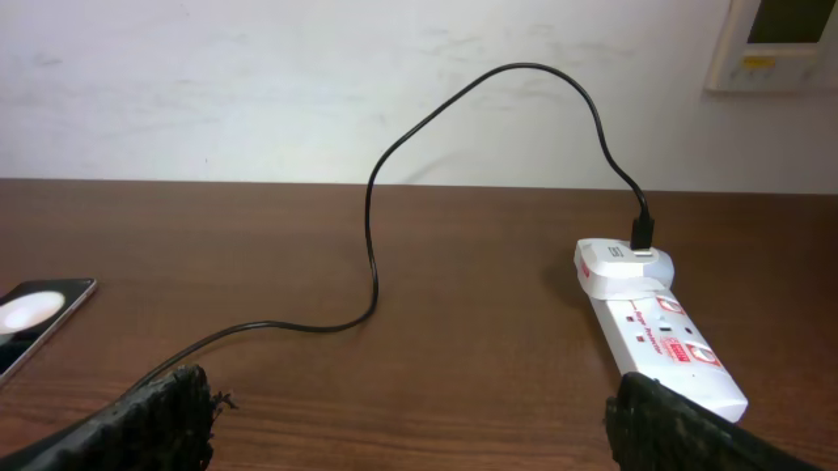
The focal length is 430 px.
1. If I push the phone at pixel (42, 301) from its right side, will it move away from the centre or toward the centre of the photo?
away from the centre
2. If the small black connector at pixel (644, 223) slid steadily rightward across the picture while the phone at pixel (42, 301) stayed put, would their side-to-side gap shrink at first?
no
3. Sliding a ruler held flat across the picture from its top edge downward, which of the phone at pixel (42, 301) or the small black connector at pixel (644, 223) does the ruler reach first?
the small black connector
